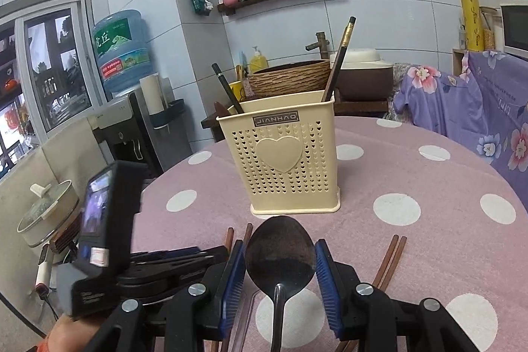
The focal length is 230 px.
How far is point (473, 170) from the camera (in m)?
0.309
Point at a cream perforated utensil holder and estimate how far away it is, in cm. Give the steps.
Pixel: (283, 149)
Endpoints: (233, 157), (336, 150)
Apparent size = sqrt((336 - 233)^2 + (157 - 150)^2) = 103 px
Real size ≈ 12.9 cm
Distance from the camera = focal length * real size / apparent size = 230 * 12.9 / 103 = 28.8 cm
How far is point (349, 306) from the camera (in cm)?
7.1
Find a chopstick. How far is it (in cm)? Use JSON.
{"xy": [343, 350], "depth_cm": 15.7}
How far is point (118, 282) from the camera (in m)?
0.110
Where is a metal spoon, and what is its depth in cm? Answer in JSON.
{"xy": [281, 253], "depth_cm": 10.9}
